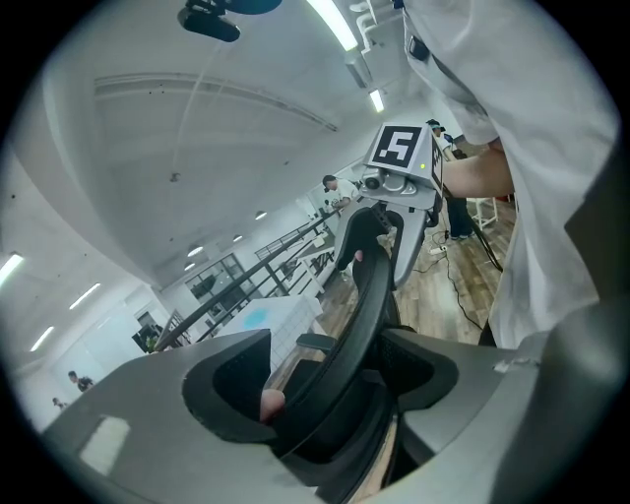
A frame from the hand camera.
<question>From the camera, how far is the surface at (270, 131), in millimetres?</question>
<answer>About 2783 mm</answer>
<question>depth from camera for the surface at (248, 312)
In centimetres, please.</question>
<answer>About 124.8 cm</answer>
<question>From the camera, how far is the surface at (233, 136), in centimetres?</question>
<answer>About 227.3 cm</answer>
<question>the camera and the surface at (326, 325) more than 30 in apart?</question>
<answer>Yep</answer>
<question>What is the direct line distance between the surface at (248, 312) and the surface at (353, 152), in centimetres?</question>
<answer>About 543.5 cm</answer>
